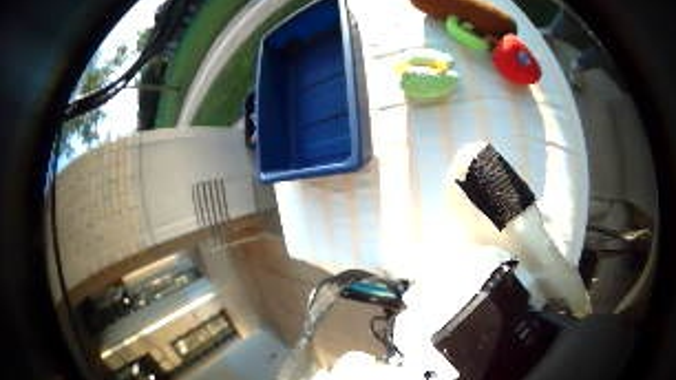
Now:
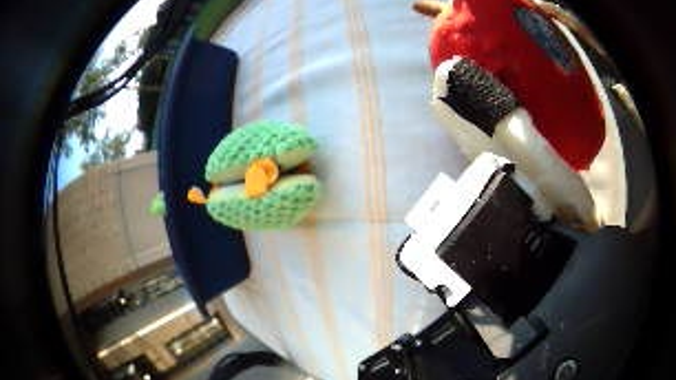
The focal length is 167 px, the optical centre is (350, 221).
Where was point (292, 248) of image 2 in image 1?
[428, 120]
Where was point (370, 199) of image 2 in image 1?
[474, 90]
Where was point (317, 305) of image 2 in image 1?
[444, 159]
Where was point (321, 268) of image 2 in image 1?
[451, 127]
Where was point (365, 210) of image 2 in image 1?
[473, 94]
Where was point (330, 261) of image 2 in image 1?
[457, 121]
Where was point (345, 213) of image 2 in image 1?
[464, 96]
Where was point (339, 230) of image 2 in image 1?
[461, 104]
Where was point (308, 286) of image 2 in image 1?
[438, 144]
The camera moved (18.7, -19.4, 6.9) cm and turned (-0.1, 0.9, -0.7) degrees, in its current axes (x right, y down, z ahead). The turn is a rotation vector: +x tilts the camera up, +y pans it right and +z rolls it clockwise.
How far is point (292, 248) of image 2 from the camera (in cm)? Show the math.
Same point in image 1: (428, 120)
Lens distortion: too large to triangulate
Depth by eye ~ 16.6 cm
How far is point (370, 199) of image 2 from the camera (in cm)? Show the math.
Same point in image 1: (474, 90)
Lens distortion: too large to triangulate
Depth by eye ~ 11.4 cm
